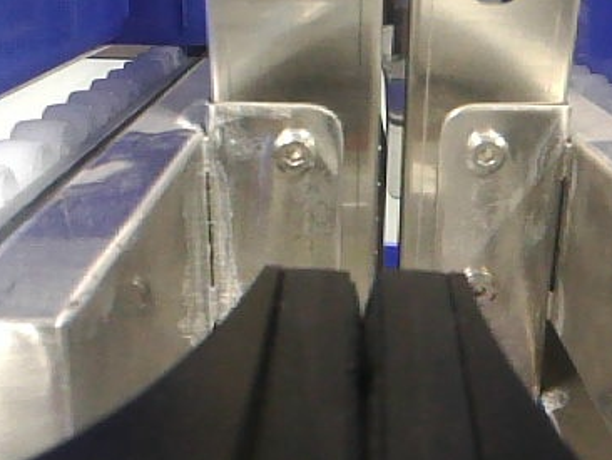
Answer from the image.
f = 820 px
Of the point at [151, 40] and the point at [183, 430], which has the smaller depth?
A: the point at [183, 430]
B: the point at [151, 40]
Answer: A
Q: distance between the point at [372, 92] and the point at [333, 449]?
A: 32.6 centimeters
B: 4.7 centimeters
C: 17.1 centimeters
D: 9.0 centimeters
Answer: C
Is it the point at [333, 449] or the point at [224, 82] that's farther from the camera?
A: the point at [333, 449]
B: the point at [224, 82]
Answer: B
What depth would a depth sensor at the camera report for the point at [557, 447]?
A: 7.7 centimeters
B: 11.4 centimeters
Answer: A
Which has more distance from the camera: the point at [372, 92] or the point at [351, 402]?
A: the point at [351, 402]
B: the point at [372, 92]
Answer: B
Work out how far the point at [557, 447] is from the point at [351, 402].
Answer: 2.0 centimeters.
